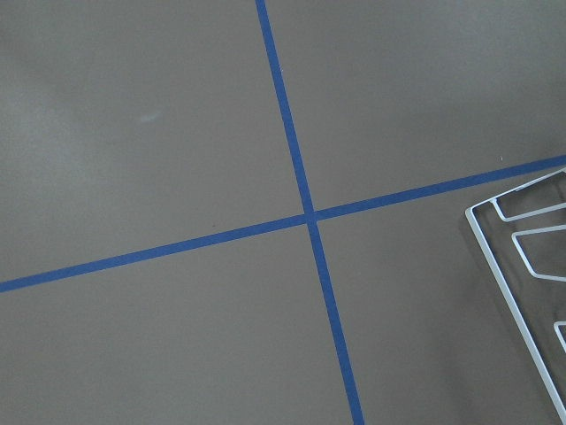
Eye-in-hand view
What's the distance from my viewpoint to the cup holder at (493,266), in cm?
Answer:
about 39.6 centimetres
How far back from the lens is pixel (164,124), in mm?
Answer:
about 441 millimetres
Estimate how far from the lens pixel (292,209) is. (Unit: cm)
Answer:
about 41.8 centimetres
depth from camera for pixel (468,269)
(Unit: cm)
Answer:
about 39.9 centimetres
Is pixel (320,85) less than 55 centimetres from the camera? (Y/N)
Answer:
Y
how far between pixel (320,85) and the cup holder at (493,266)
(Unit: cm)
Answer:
about 25.2 centimetres
